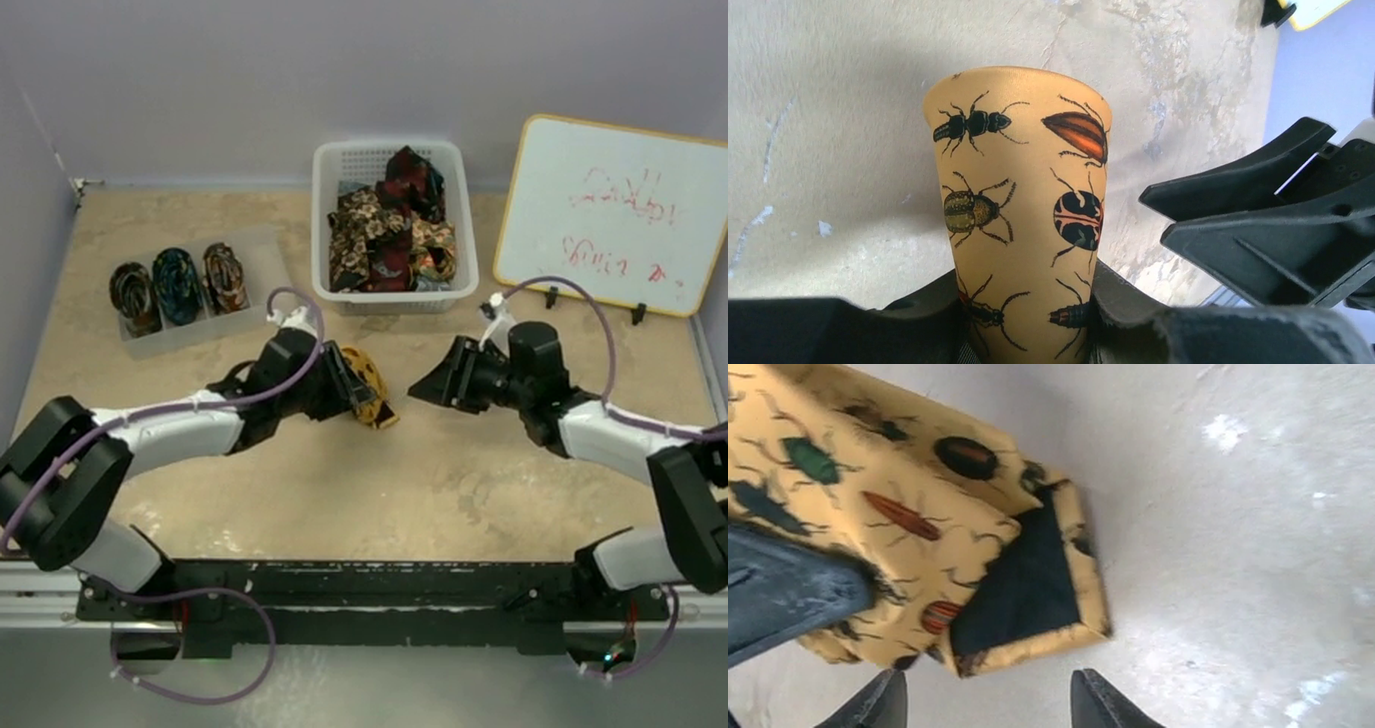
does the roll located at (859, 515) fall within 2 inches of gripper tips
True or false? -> False.
